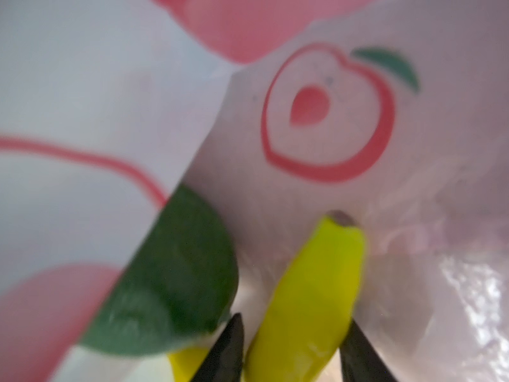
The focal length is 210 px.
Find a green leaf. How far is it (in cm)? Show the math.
Location: (375, 54)
Edges: (362, 47), (418, 79)
Apparent size = sqrt((418 - 362)^2 + (79 - 47)^2) = 64 px
Physical size ≈ 1.9 cm
Depth = focal length * physical size / apparent size = 210 * 1.9 / 64 = 6.2 cm
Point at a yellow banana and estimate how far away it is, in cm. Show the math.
Location: (303, 329)
Edges: (276, 289), (350, 322)
Apparent size = sqrt((350 - 276)^2 + (322 - 289)^2) = 81 px
Physical size ≈ 2.9 cm
Depth = focal length * physical size / apparent size = 210 * 2.9 / 81 = 7.5 cm
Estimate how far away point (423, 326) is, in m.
0.084
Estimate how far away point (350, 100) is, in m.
0.073
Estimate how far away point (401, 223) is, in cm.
7.9
